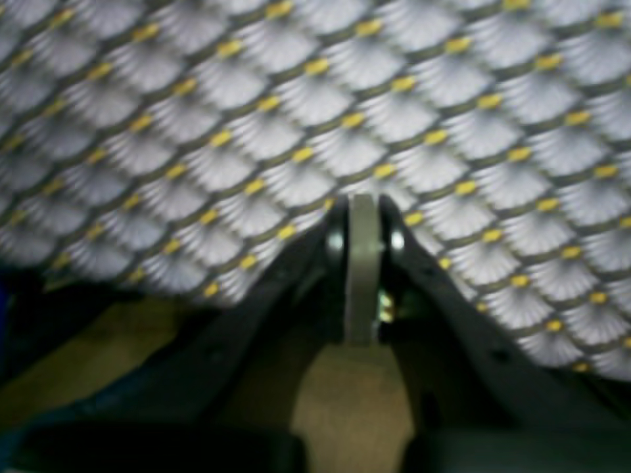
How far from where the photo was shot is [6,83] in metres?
0.182

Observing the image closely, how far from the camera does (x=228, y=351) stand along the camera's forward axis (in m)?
0.065

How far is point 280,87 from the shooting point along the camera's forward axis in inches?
6.43

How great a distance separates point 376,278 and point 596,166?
0.420 ft

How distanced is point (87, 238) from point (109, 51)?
0.296ft

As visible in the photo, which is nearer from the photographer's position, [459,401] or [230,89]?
[459,401]

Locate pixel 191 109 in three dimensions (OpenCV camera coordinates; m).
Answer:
(-0.056, -0.058, 0.172)

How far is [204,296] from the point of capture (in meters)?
0.192

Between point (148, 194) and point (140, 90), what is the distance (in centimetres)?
4.8

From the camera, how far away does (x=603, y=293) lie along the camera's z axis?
156 mm

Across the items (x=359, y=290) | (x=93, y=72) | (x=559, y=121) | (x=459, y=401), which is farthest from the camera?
(x=93, y=72)

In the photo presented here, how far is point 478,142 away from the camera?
15.3 centimetres

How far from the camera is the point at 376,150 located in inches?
6.33

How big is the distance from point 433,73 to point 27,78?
7.34 inches

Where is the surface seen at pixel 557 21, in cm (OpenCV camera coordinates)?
(10.1, -9.0, 13.8)

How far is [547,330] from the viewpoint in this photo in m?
0.165

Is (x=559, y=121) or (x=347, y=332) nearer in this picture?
(x=347, y=332)

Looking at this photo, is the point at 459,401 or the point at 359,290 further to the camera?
the point at 359,290

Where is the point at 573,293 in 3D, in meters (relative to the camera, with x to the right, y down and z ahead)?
(0.124, 0.027, 0.159)

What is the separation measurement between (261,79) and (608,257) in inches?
7.08

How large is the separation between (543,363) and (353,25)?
185mm

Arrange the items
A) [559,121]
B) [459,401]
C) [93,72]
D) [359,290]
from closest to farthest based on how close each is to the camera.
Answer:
[459,401]
[359,290]
[559,121]
[93,72]

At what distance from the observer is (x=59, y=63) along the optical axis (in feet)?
0.577
